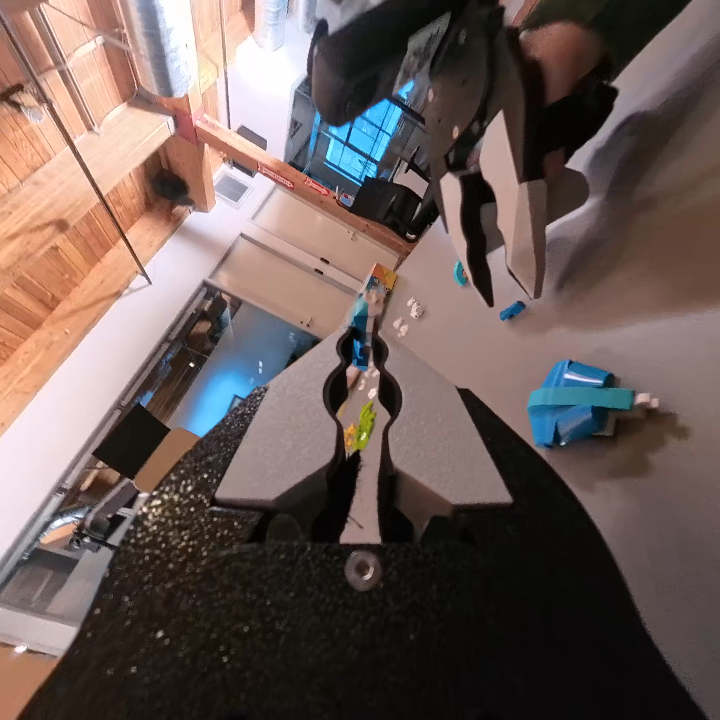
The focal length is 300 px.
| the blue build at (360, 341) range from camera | 5.6 inches |
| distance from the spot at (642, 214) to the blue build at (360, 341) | 6.2 inches |
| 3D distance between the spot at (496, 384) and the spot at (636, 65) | 9.9 inches |
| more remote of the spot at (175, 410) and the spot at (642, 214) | the spot at (175, 410) |
